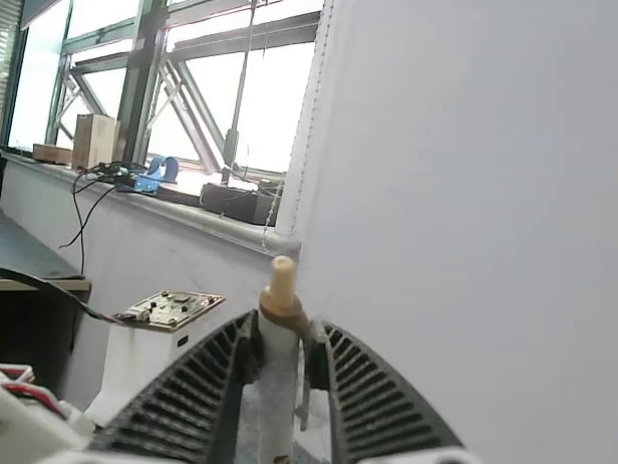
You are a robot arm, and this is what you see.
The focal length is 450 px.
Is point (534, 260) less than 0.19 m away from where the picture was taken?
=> No
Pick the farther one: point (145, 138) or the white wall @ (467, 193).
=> point (145, 138)
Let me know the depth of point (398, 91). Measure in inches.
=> 22.7
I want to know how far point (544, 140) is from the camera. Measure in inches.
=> 17.7
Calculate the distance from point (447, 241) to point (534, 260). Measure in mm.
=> 94
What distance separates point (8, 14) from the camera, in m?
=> 2.233
